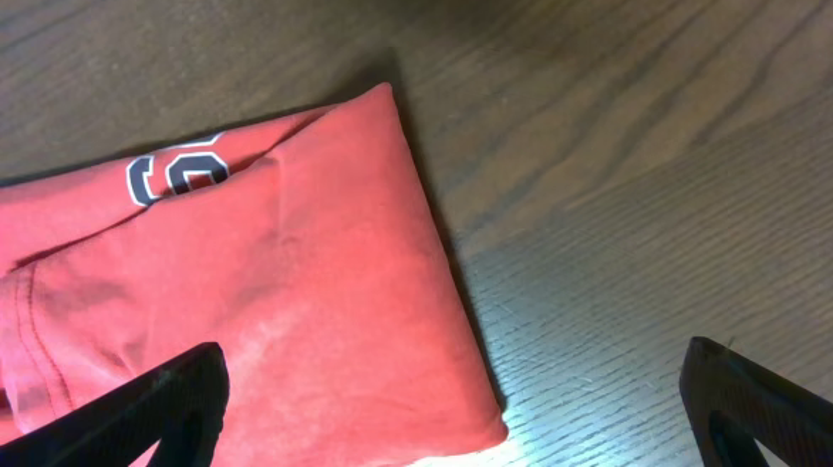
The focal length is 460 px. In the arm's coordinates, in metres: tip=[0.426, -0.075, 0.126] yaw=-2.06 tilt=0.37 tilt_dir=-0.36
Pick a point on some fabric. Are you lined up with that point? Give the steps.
Fabric: pixel (279, 261)
Spot straight below the gripper: (465, 262)
Gap right in the image ≈ -0.080 m
Gap up in the image ≈ 0.005 m
Image right, in the arm's axes = (cos(yaw), sin(yaw)) = (cos(-2.06), sin(-2.06)) = (-0.470, -0.883)
Image up, in the arm's axes = (-sin(yaw), cos(yaw)) = (0.883, -0.470)
Move = gap right * image right + gap up * image up = -0.080 * (-0.470, -0.883) + 0.005 * (0.883, -0.470) = (0.042, 0.068) m
New position = tip + move = (0.426, -0.075) + (0.042, 0.068) = (0.468, -0.007) m
Length of the move = sqrt(0.042^2 + 0.068^2) = 0.080 m
Lined up (within 0.02 m)? 0.080 >= 0.02, so no
